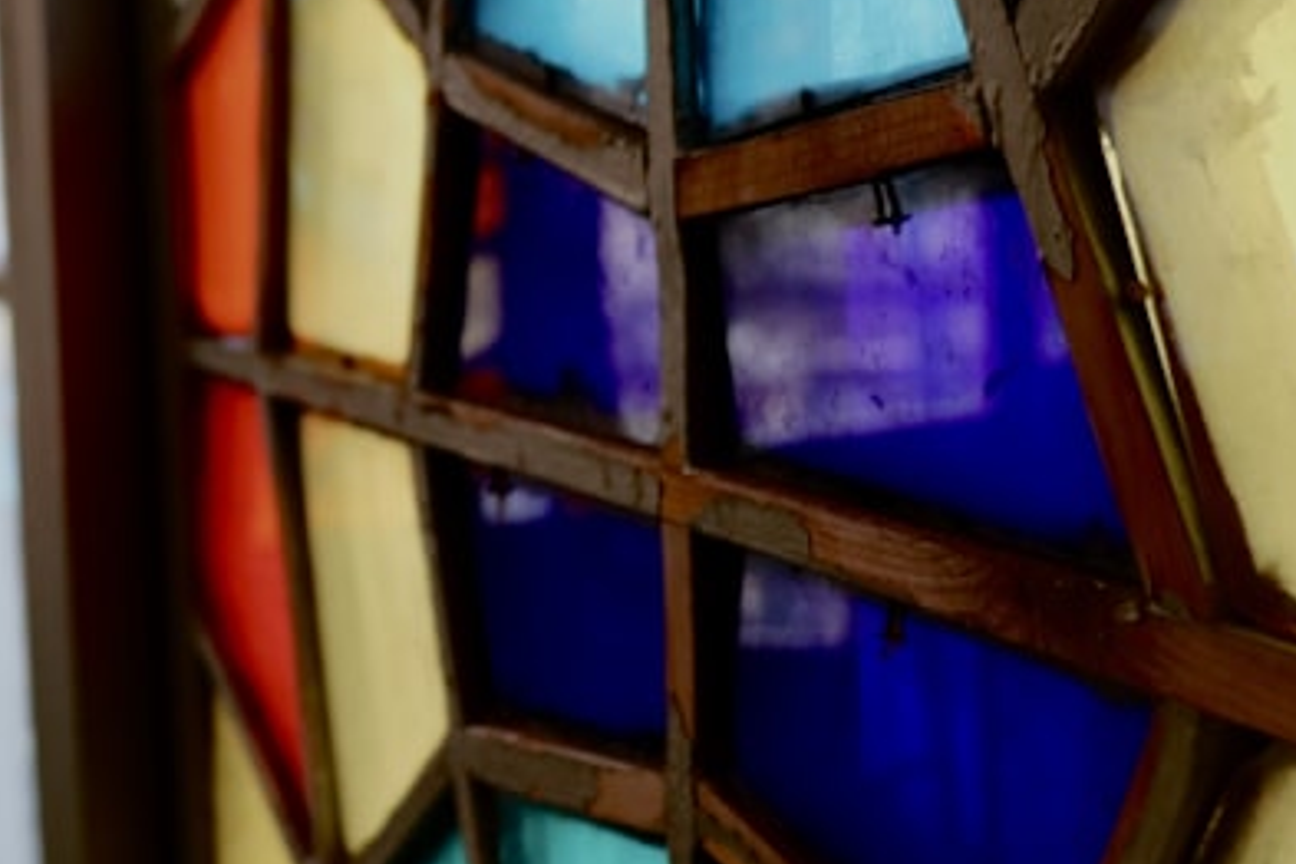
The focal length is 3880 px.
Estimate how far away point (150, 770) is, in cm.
152.5
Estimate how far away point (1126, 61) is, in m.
0.862
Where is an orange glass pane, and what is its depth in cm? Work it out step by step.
Pixel: (248, 575)
Edges: (216, 384), (301, 819)
Size in pixels = sqrt((301 - 216)^2 + (819 - 384)^2) = 443 px
Actual size: about 16.3 cm
Depth = focal length * actual size / size in pixels = 3880 * 16.3 / 443 = 142.8 cm
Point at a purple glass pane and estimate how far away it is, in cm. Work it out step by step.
Pixel: (915, 354)
Edges: (743, 212), (1129, 542)
Size in pixels = sqrt((1129 - 743)^2 + (542 - 212)^2) = 508 px
Actual size: about 12.3 cm
Depth = focal length * actual size / size in pixels = 3880 * 12.3 / 508 = 93.9 cm
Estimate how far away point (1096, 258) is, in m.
0.868
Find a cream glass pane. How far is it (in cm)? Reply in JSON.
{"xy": [351, 159], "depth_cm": 127.0}
